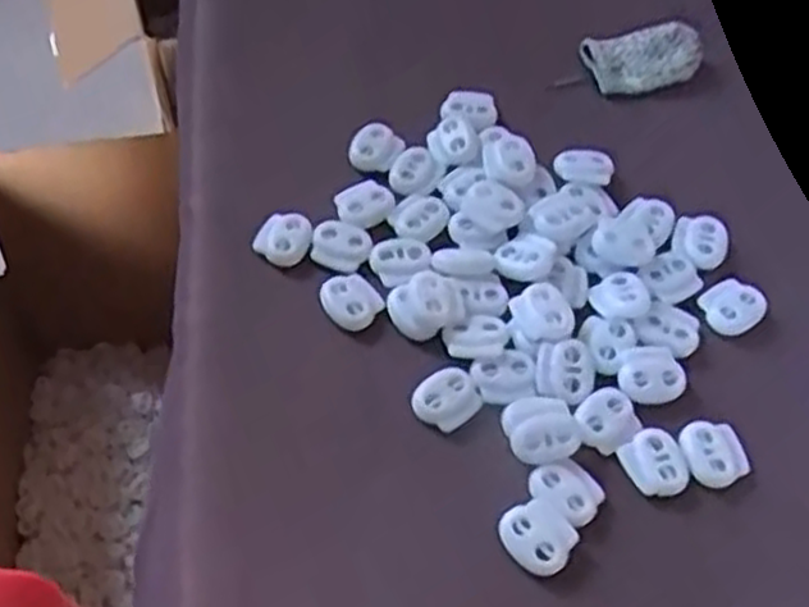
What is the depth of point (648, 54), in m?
0.38
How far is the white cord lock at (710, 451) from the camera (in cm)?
29.5
